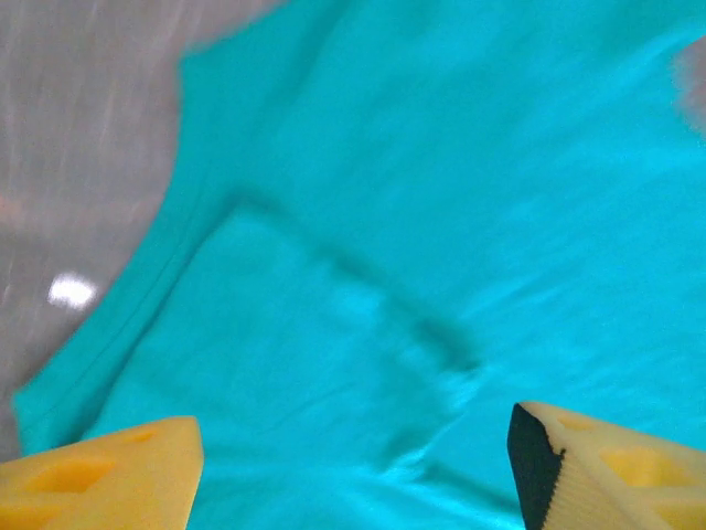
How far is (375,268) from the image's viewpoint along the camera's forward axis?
0.738 ft

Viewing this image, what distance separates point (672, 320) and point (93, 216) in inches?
13.25

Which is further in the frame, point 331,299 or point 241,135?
point 331,299

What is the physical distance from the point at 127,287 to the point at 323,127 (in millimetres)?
120

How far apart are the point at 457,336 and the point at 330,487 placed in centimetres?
11.5

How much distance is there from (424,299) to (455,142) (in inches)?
3.25

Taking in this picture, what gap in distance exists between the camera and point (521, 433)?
0.260ft

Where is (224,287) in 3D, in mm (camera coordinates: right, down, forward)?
(-60, 10, 211)

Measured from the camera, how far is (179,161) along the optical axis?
196mm

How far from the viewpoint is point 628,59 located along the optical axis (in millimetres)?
226

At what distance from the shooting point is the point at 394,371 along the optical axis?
239 mm

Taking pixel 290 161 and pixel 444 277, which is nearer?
pixel 290 161

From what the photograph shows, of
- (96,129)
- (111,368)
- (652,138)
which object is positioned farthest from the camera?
(652,138)

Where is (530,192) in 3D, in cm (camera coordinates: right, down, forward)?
(9.8, -3.9, 23.2)

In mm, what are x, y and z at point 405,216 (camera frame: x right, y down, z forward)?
(29, -25, 222)

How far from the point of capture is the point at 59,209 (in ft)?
0.63

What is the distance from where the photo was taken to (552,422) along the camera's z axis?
0.236ft

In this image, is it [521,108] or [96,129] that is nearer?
[96,129]

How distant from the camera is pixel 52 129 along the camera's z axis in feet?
0.60

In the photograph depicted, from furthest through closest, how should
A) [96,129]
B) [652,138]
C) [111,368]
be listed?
[652,138]
[111,368]
[96,129]

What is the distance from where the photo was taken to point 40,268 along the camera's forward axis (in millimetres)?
196

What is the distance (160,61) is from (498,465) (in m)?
0.29

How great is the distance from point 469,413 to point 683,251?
0.540ft
